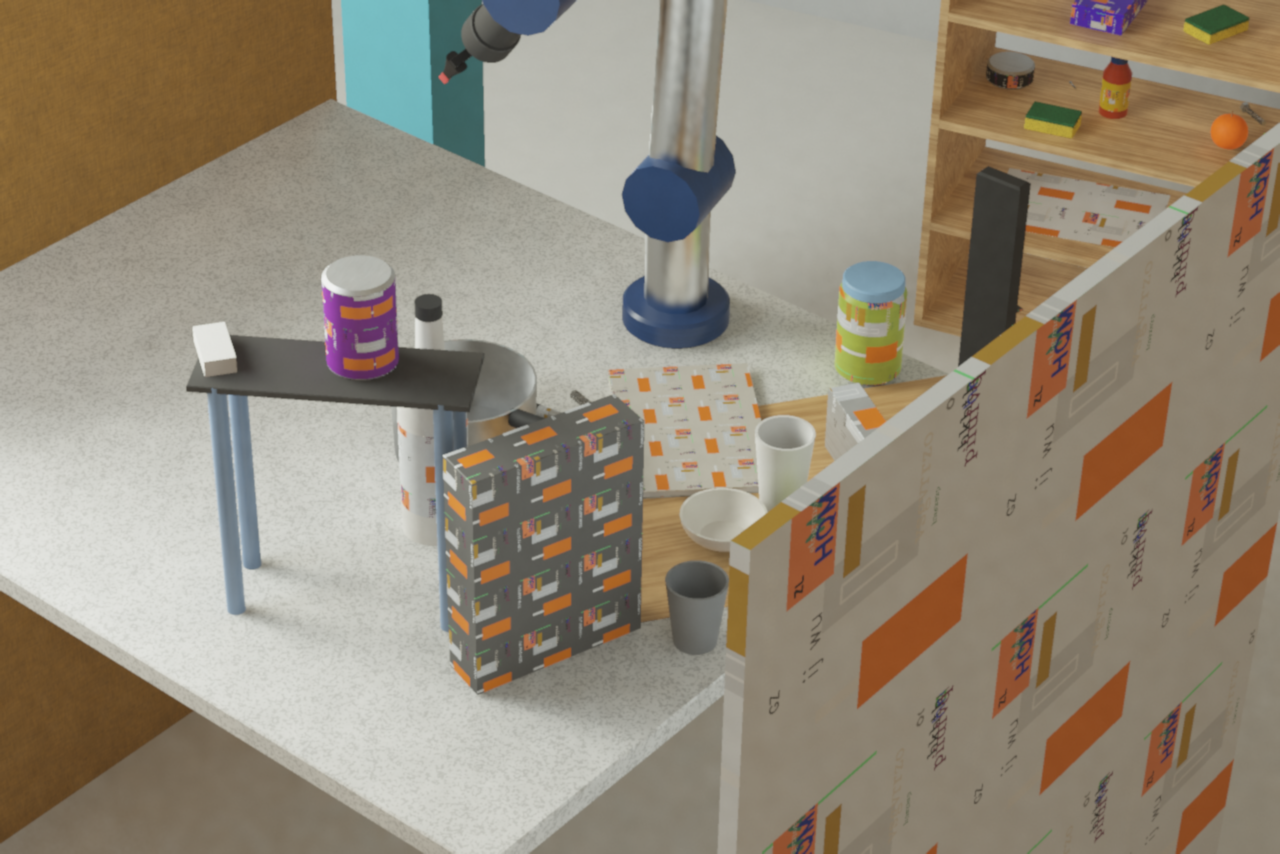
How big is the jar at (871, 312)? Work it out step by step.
True size ~ 15.0 cm
Opposite edges: (867, 385), (875, 261)
Size in the image = sqrt((875 - 867)**2 + (385 - 261)**2) = 124 px
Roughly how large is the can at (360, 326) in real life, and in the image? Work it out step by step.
True size ~ 12.7 cm
Opposite edges: (357, 255), (363, 380)
Size in the image = sqrt((363 - 357)**2 + (380 - 255)**2) = 125 px
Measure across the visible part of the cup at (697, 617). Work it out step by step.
True size ~ 10.0 cm
Opposite edges: (697, 560), (697, 654)
Size in the image = 654 - 560 = 94 px
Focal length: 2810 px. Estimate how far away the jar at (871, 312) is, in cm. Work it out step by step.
Distance from the camera = focal length * true size / size in the image = 2810 * 15.0 / 124 = 339.9 cm
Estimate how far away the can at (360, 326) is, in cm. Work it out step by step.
Distance from the camera = focal length * true size / size in the image = 2810 * 12.7 / 125 = 285.5 cm
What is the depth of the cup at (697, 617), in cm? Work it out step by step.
Distance from the camera = focal length * true size / size in the image = 2810 * 10.0 / 94 = 298.9 cm
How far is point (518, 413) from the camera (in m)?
3.185
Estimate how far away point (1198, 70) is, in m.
4.641
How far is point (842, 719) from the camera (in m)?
2.500
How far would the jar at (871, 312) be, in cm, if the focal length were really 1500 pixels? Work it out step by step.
Distance from the camera = focal length * true size / size in the image = 1500 * 15.0 / 124 = 181.5 cm
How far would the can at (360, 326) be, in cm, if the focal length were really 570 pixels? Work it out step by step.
Distance from the camera = focal length * true size / size in the image = 570 * 12.7 / 125 = 57.9 cm
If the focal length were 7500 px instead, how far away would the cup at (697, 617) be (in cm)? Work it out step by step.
Distance from the camera = focal length * true size / size in the image = 7500 * 10.0 / 94 = 797.9 cm
